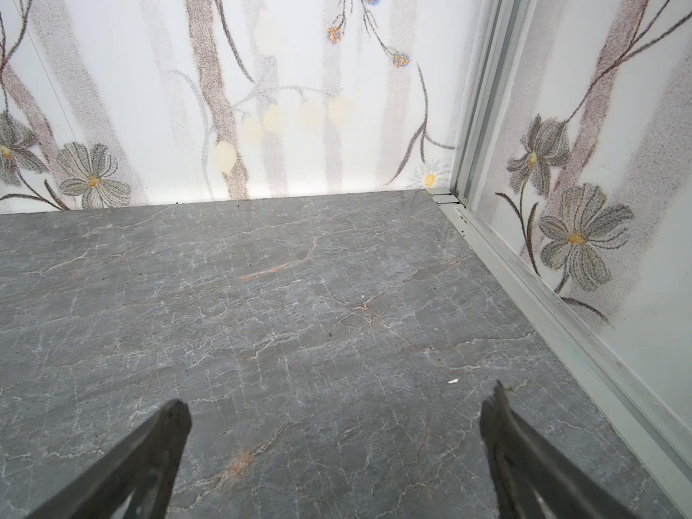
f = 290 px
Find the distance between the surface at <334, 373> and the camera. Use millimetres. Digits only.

230

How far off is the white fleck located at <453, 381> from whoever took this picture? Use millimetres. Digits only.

228

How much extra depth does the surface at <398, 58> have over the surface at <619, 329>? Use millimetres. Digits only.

122

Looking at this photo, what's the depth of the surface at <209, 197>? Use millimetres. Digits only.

473

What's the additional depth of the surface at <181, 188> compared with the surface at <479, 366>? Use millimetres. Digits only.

221

